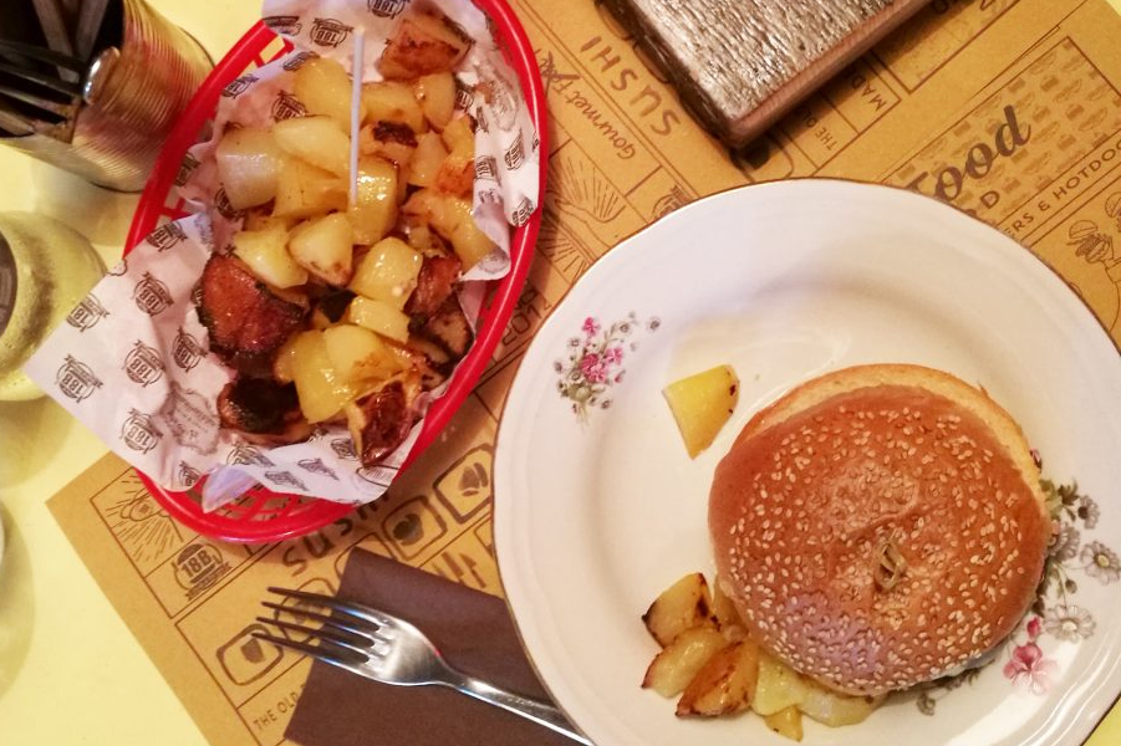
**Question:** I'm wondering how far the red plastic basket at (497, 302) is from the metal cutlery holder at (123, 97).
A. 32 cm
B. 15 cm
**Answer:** B.

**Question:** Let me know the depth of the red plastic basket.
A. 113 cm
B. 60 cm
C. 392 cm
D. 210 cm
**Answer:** B.

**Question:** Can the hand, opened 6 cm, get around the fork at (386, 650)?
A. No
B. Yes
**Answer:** B.

